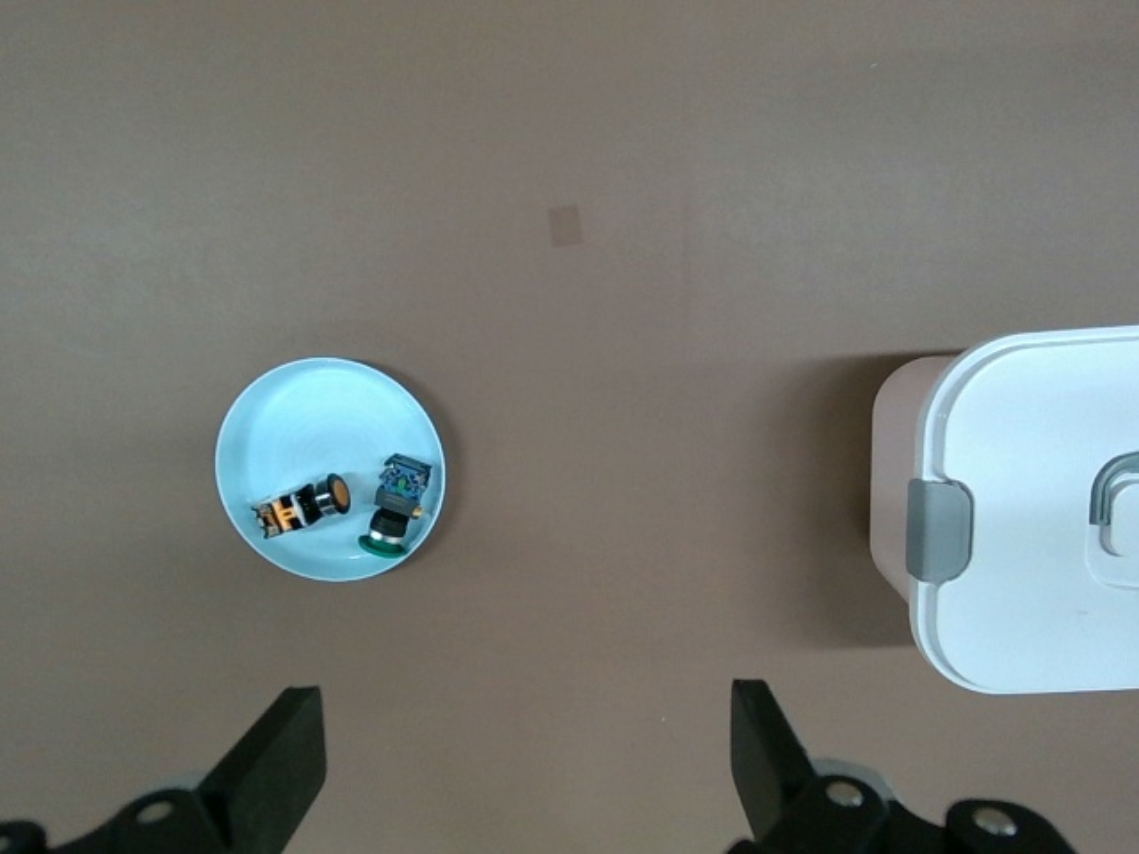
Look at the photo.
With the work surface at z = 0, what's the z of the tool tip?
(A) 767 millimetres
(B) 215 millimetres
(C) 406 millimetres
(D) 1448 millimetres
(C) 406 millimetres
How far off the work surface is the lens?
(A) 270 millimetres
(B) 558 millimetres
(B) 558 millimetres
